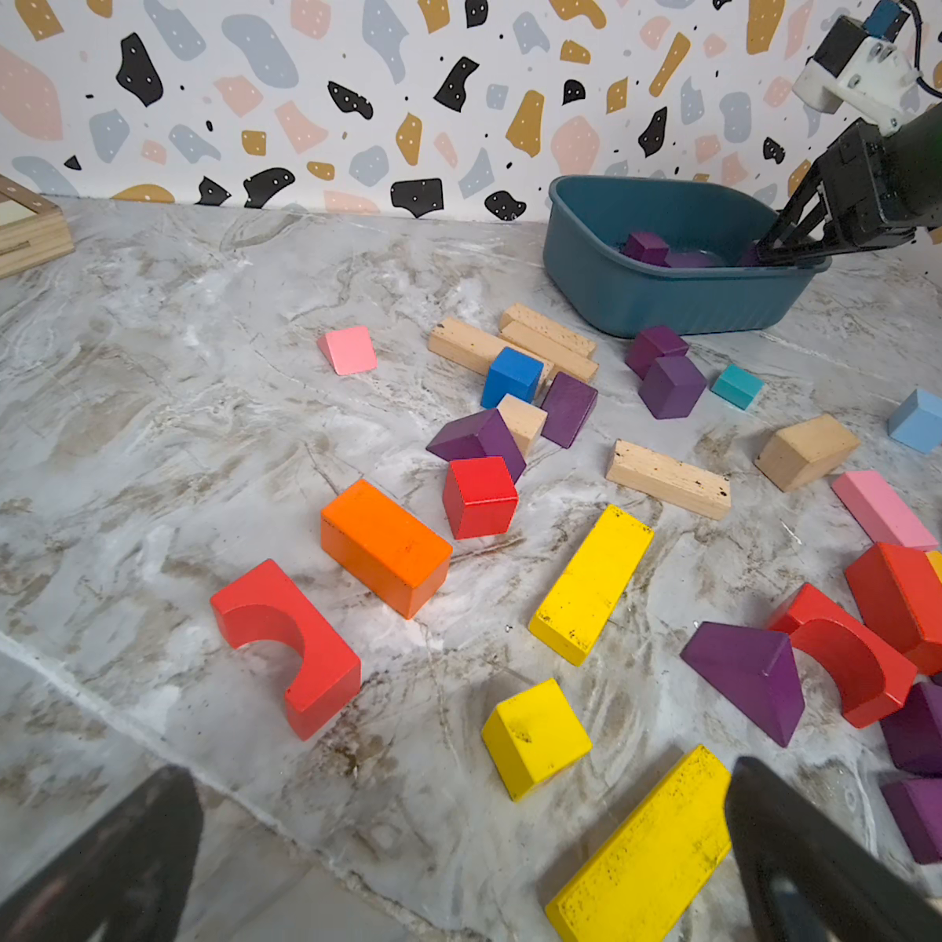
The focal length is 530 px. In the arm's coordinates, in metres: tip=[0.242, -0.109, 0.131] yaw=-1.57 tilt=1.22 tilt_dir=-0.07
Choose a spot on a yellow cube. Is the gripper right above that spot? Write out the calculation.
Yellow cube: pixel (537, 740)
Where the gripper would land: (401, 891)
Error right in the picture ~ 0.043 m
Error up in the picture ~ 0.039 m
Picture right, in the arm's axes = (cos(yaw), sin(yaw)) = (cos(-1.57), sin(-1.57)) = (0.001, -1.000)
Picture up, in the arm's axes = (-sin(yaw), cos(yaw)) = (1.000, 0.001)
Move = error right * picture right + error up * picture up = 0.043 * (0.001, -1.000) + 0.039 * (1.000, 0.001) = (0.039, -0.043) m
New position = tip + move = (0.242, -0.109) + (0.039, -0.043) = (0.281, -0.152) m
Length of the move = sqrt(0.039**2 + (-0.043)**2) = 0.058 m
Lined up (within 0.02 m)? 0.058 >= 0.02, so no
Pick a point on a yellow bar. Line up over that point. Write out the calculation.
Yellow bar: pixel (584, 596)
Where the gripper would land: (401, 891)
Error right in the picture ~ 0.076 m
Error up in the picture ~ 0.106 m
Picture right, in the arm's axes = (cos(yaw), sin(yaw)) = (cos(-1.57), sin(-1.57)) = (0.001, -1.000)
Picture up, in the arm's axes = (-sin(yaw), cos(yaw)) = (1.000, 0.001)
Move = error right * picture right + error up * picture up = 0.076 * (0.001, -1.000) + 0.106 * (1.000, 0.001) = (0.106, -0.076) m
New position = tip + move = (0.242, -0.109) + (0.106, -0.076) = (0.348, -0.185) m
Length of the move = sqrt(0.106**2 + (-0.076)**2) = 0.130 m
Already lined up (within 0.02 m)? 0.130 >= 0.02, so no
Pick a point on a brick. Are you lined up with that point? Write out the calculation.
Brick: pixel (385, 547)
Where the gripper would land: (401, 891)
Error right in the picture ~ -0.019 m
Error up in the picture ~ 0.111 m
Picture right, in the arm's axes = (cos(yaw), sin(yaw)) = (cos(-1.57), sin(-1.57)) = (0.001, -1.000)
Picture up, in the arm's axes = (-sin(yaw), cos(yaw)) = (1.000, 0.001)
Move = error right * picture right + error up * picture up = -0.019 * (0.001, -1.000) + 0.111 * (1.000, 0.001) = (0.111, 0.019) m
New position = tip + move = (0.242, -0.109) + (0.111, 0.019) = (0.353, -0.090) m
Length of the move = sqrt(0.111**2 + 0.019**2) = 0.113 m
Lined up (within 0.02 m)? 0.113 >= 0.02, so no
